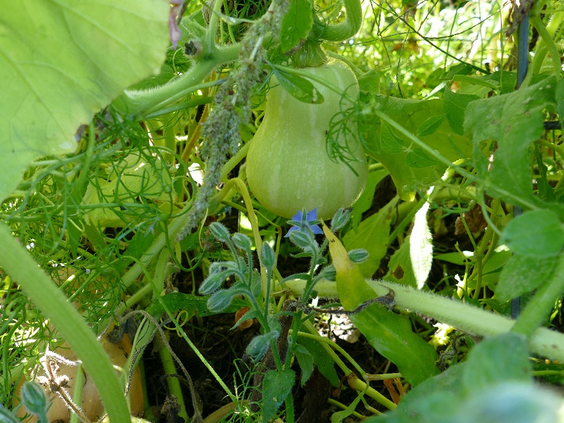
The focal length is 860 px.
What's the span of the green butternut squash along its longest direction (m)? Reply in plain English. Answer: I make the green butternut squash about 0.184 meters.
How far from the camera would you say the green plant stem near column 450, row 164 is (m)? Reply in plain English. Answer: It's about 0.773 meters away.
The squash leaf near column 381, row 320 length (m)? Reply in plain English. Answer: Around 0.177 meters, longest side.
